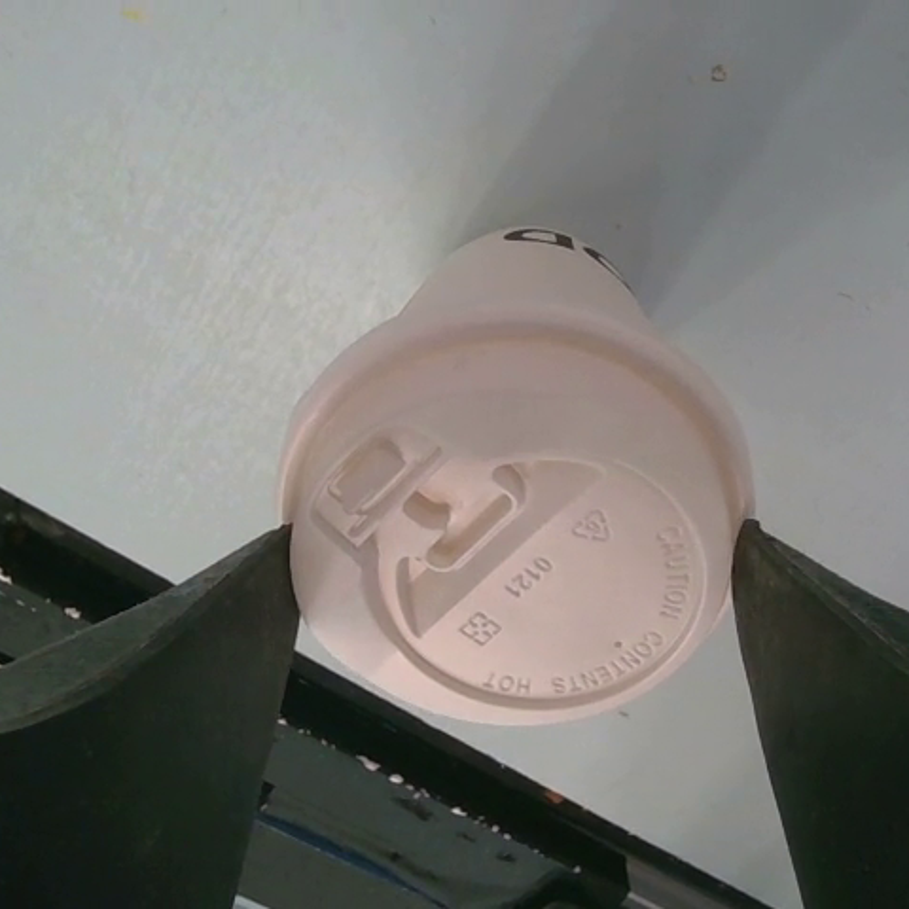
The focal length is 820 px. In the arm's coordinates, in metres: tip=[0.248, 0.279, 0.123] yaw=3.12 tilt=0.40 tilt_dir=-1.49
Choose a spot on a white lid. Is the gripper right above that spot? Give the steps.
White lid: at (519, 472)
Spot straight below the gripper: (515, 547)
Error right in the image ≈ 0.002 m
Error up in the image ≈ 0.019 m
Image right, in the arm's axes = (cos(yaw), sin(yaw)) = (cos(3.12), sin(3.12)) = (-1.000, 0.022)
Image up, in the arm's axes = (-sin(yaw), cos(yaw)) = (-0.022, -1.000)
Move = error right · image right + error up · image up = 0.002 · (-1.000, 0.022) + 0.019 · (-0.022, -1.000) = (-0.002, -0.019) m
Target = tip + move = (0.248, 0.279) + (-0.002, -0.019) = (0.246, 0.260) m
Length of the move = √((-0.002)² + (-0.019)²) = 0.019 m
Lined up (within 0.02 m)? 0.019 < 0.02, so yes
